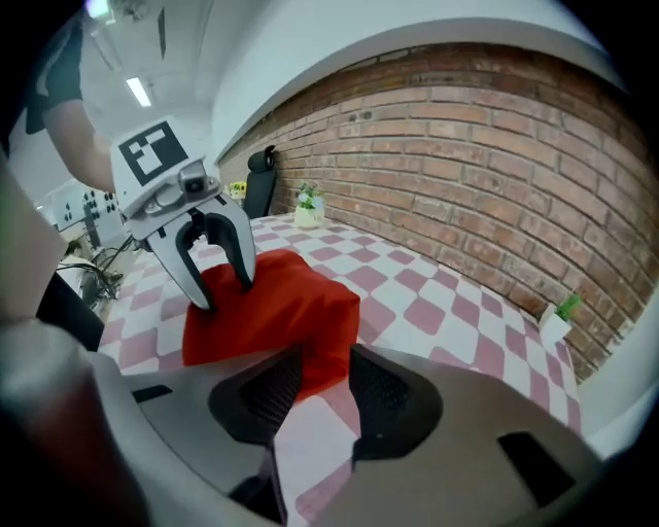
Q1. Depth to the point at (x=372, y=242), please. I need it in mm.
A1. About 513 mm

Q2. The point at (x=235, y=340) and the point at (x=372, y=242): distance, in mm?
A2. About 484 mm

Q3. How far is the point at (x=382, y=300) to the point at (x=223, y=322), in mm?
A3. About 250 mm

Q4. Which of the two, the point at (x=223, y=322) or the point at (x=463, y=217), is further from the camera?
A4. The point at (x=463, y=217)

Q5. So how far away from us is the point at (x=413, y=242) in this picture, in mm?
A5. About 468 mm

